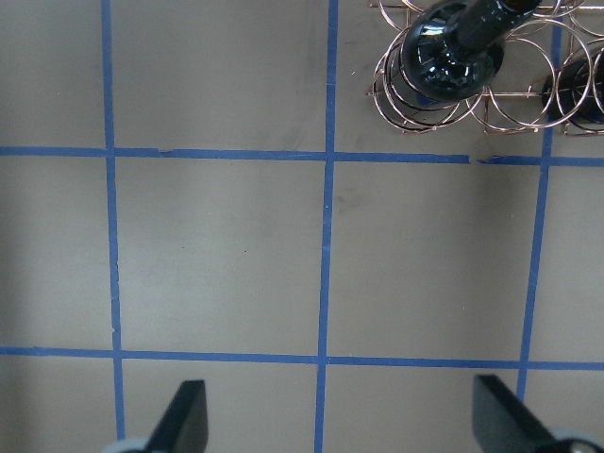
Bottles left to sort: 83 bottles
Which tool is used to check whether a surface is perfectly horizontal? A spirit level
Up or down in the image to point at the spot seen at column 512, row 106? up
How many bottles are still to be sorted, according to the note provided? 83 bottles
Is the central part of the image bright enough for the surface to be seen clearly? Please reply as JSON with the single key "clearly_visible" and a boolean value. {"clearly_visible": true}
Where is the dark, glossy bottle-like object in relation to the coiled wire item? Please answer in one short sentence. The dark, glossy object is resting in the coiled wire rack.
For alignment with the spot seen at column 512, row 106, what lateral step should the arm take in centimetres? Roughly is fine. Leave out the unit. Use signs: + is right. 21
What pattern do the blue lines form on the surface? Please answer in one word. Grid
